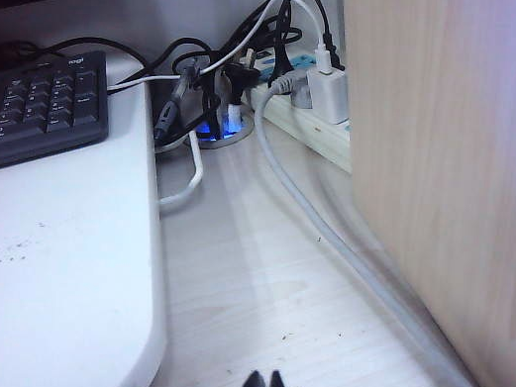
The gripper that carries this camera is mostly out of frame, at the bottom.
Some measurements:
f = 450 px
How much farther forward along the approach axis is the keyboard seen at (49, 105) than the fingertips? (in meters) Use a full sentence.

Along the tool axis, the keyboard seen at (49, 105) sits beyond the tool tip by 0.285m.

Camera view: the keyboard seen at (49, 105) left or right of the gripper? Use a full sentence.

Compared with the jaws, the keyboard seen at (49, 105) is off to the left.

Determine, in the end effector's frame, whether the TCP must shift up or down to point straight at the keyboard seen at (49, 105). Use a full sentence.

To aim directly at the keyboard seen at (49, 105), the end effector must shift, in its own frame, down.

